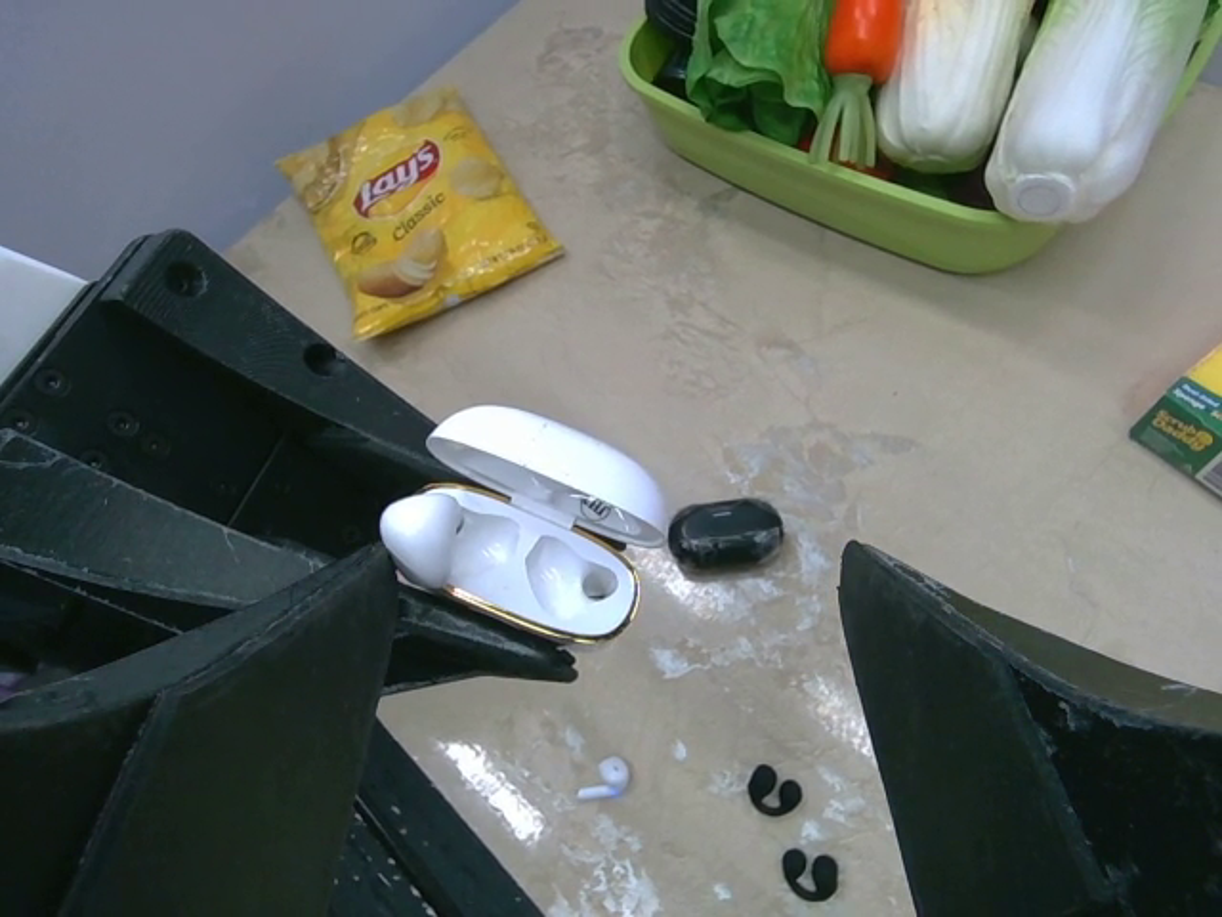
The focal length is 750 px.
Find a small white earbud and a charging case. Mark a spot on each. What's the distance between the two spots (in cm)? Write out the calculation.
Small white earbud: pixel (422, 524), depth ≈ 14.7 cm
Charging case: pixel (558, 495), depth ≈ 15.3 cm
Difference in the image plane ≈ 2.7 cm
Depth difference = 15.3 - 14.7 = 0.6 cm
Total distance = sqrt(difference in the image plane^2 + depth difference^2) = sqrt(2.7^2 + 0.6^2) = 2.8 cm
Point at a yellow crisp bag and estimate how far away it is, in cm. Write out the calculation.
Location: (422, 218)
Edge pixels: (327, 250), (504, 168)
Span in the image = sqrt((504 - 327)^2 + (250 - 168)^2) = 195 px
Physical span ≈ 16.2 cm
Depth = focal length * physical span / span in the image = 750 * 16.2 / 195 = 62.3 cm
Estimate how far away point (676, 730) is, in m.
0.411
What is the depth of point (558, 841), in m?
0.399
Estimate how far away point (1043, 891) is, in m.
0.078
